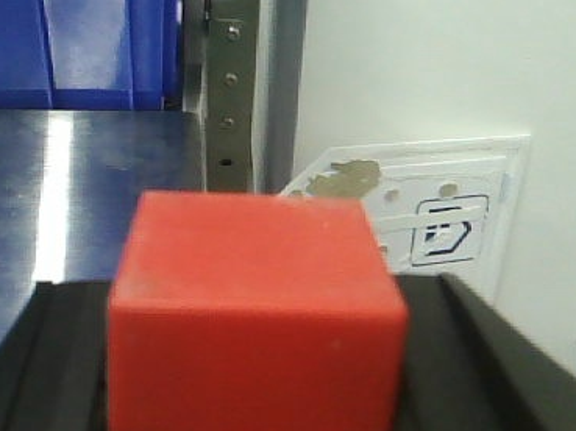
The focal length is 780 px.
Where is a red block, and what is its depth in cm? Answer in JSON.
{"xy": [259, 314], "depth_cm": 8.7}
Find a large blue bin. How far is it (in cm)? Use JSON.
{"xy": [41, 2], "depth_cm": 57.2}
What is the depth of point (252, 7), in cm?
72.8
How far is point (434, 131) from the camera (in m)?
0.902
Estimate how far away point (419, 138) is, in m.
0.904
